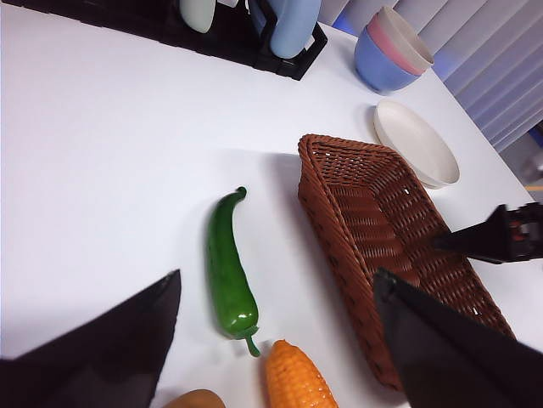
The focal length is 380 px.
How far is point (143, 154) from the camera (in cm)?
37.5
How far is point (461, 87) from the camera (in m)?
1.205
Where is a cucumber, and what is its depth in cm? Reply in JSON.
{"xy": [229, 271], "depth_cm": 31.4}
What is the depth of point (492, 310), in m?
0.395
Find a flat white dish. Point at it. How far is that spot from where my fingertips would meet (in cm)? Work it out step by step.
Where the fingertips would meet: at (277, 282), depth ~ 13.3 cm
Flat white dish: at (415, 144), depth ~ 74.4 cm
Forward = object depth - fingertip depth = 74.4 - 13.3 = 61.1 cm
Right of the fingertips ~ 26.4 cm
Down from the fingertips ~ -14.2 cm
Straight-line distance = sqrt(forward**2 + right**2 + down**2) = sqrt(61.1**2 + 26.4**2 + (-14.2)**2) = 68.1 cm
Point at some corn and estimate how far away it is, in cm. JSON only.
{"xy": [297, 379], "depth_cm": 27.3}
